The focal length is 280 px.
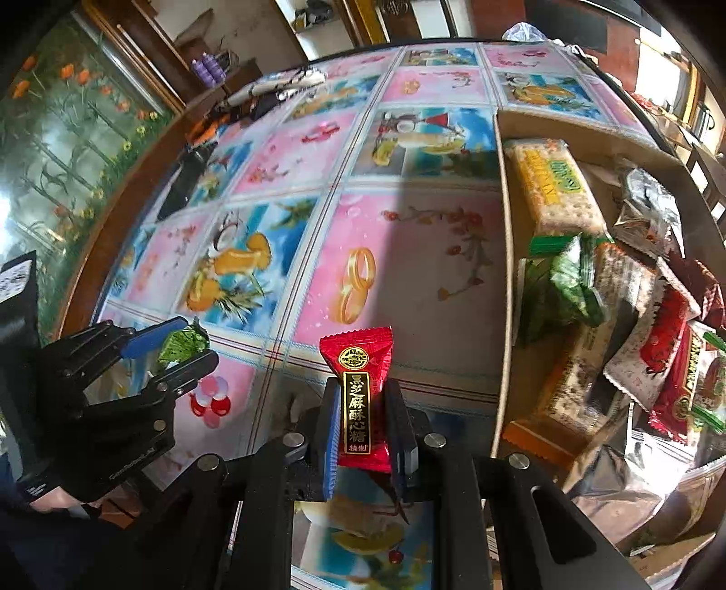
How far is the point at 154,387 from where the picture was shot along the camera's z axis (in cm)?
12.7

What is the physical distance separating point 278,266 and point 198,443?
0.15 metres

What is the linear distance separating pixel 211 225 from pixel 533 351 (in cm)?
31.4

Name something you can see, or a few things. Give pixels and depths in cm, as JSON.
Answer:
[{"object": "cracker pack", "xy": [553, 181], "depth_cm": 13.4}, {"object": "red candy wrapper", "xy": [358, 395], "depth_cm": 11.6}, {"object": "cardboard box", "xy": [508, 236], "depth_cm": 11.8}]

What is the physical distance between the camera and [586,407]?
0.09 metres

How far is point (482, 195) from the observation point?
0.572 ft

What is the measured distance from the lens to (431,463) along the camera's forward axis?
0.07 meters

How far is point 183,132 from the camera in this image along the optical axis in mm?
968

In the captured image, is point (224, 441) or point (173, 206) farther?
point (173, 206)

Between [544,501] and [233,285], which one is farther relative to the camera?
[233,285]

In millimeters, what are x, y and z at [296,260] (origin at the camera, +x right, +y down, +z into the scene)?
(-46, -39, 202)

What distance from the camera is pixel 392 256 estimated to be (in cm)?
17.7

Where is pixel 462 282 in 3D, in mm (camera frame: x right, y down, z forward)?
(62, -18, 156)

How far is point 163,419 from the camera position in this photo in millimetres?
118

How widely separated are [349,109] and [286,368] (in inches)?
12.12

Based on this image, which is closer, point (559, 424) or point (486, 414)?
point (559, 424)

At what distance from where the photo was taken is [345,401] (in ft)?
0.38
